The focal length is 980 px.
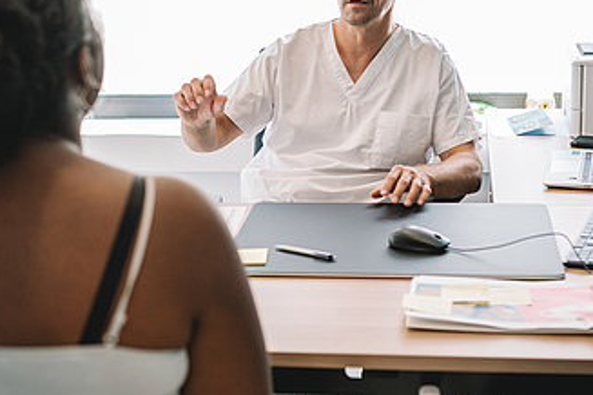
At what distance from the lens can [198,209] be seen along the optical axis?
1.03m

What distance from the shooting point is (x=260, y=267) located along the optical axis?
5.93 feet

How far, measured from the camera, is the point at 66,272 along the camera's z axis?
98 centimetres

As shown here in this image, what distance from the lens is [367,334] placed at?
5.00 feet

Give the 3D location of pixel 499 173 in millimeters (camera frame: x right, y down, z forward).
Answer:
(519, -63, 2517)

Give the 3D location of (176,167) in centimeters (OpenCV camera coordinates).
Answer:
(-42, -11, 346)

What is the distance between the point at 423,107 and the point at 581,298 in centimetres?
103

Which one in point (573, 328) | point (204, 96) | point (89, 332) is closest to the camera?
point (89, 332)

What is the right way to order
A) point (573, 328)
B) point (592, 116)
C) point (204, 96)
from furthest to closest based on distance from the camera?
point (592, 116), point (204, 96), point (573, 328)

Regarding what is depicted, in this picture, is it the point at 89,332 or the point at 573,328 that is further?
the point at 573,328

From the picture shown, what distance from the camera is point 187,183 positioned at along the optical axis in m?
1.04

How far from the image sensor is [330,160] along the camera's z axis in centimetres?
258

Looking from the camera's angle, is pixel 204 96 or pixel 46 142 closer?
pixel 46 142

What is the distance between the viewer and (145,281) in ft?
3.26

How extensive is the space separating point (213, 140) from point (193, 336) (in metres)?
1.60

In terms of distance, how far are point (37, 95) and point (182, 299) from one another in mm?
255

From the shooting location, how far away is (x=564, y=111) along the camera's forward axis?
10.6ft

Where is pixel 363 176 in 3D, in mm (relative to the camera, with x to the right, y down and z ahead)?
(173, -54, 2541)

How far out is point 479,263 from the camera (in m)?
1.80

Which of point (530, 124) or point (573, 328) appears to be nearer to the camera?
point (573, 328)

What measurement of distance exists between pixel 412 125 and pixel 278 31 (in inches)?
44.5

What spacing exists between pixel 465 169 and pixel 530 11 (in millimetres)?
1159

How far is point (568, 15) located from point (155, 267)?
8.93 ft
